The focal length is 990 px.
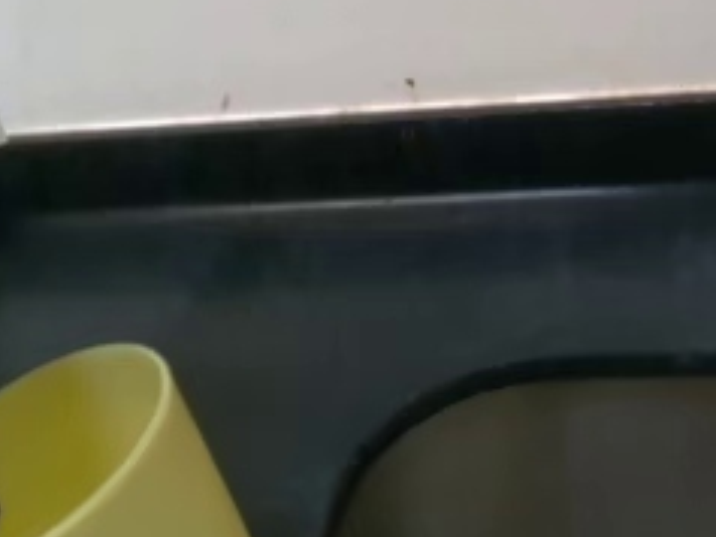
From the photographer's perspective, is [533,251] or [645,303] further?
[533,251]

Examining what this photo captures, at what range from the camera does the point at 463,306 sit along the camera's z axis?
1.370ft

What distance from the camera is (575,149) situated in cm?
48.0

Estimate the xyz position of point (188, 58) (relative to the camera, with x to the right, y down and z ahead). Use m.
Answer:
(-0.086, -0.109, 0.514)

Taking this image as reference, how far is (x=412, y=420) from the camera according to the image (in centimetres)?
36.5

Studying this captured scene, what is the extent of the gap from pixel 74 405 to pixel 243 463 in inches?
4.20

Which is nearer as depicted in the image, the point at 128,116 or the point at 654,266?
the point at 654,266

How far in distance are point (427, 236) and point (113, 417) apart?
23.5 centimetres

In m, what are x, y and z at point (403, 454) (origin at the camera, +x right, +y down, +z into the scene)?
(0.017, 0.066, 0.362)

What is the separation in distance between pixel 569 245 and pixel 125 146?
24.2cm

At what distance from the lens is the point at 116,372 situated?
0.257 metres

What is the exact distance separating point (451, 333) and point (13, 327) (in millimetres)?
205

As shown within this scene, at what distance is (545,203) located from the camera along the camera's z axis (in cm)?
48.3

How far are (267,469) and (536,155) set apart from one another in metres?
0.218

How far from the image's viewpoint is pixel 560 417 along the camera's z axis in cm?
38.4

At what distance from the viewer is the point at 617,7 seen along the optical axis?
1.500ft

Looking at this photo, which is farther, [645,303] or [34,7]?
[34,7]

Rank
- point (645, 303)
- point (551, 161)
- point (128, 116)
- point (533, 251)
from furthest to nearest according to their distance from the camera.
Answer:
point (128, 116) → point (551, 161) → point (533, 251) → point (645, 303)

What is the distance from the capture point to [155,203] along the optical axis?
545 mm

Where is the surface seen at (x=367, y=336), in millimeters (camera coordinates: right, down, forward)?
(5, 27, 410)

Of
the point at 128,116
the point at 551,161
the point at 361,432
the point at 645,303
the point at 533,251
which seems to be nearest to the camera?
the point at 361,432

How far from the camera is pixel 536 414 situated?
38.4 cm

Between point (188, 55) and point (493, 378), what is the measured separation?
0.246 metres
